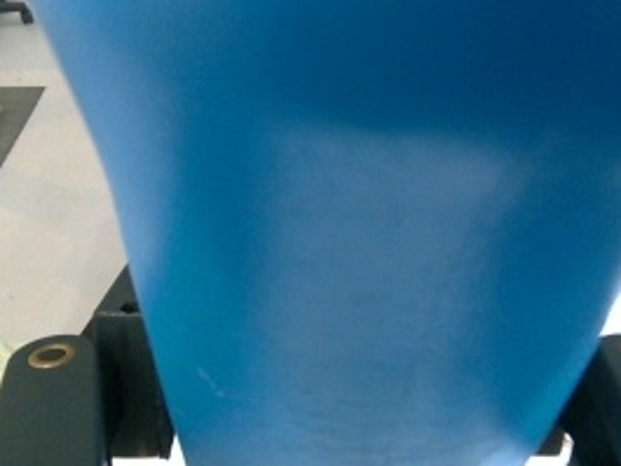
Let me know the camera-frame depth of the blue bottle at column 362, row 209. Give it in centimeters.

4.4 cm

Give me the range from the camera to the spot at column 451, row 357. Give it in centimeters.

5.7 cm

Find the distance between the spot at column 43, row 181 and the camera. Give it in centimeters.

144.2 cm

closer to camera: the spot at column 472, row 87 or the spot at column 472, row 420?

the spot at column 472, row 87

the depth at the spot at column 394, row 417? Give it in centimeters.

6.3 cm

